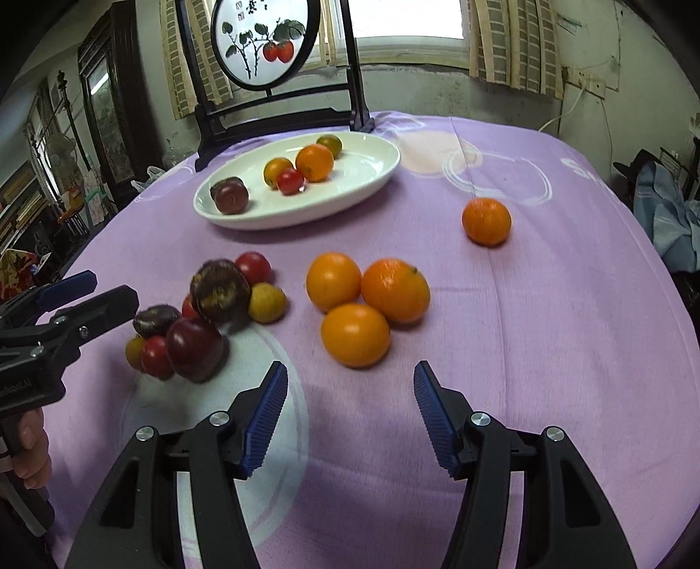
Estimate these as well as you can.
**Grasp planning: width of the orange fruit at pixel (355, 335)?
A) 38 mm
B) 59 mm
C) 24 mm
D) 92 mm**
A

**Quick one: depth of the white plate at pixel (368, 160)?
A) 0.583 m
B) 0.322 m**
B

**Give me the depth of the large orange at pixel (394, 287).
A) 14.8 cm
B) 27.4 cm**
A

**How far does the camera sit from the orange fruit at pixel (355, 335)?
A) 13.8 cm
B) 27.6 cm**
A

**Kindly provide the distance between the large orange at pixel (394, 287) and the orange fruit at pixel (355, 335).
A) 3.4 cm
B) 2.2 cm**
A

